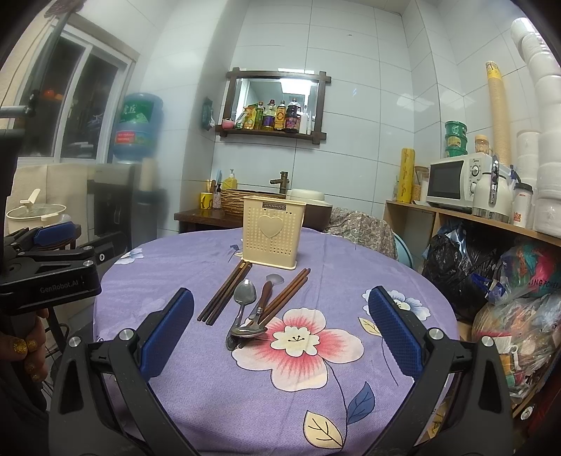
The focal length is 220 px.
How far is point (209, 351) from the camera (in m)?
0.211
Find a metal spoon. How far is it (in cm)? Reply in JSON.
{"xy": [244, 293], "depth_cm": 33.7}
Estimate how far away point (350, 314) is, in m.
0.325
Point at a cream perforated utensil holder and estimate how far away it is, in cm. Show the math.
Position in the image: (273, 222)
Edges: (264, 264), (274, 199)
Size in pixels = sqrt((274 - 264)**2 + (264 - 199)**2) = 66 px
Physical size ~ 15.7 cm
Depth = focal length * physical size / size in pixels = 220 * 15.7 / 66 = 52.3 cm
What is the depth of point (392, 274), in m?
0.508
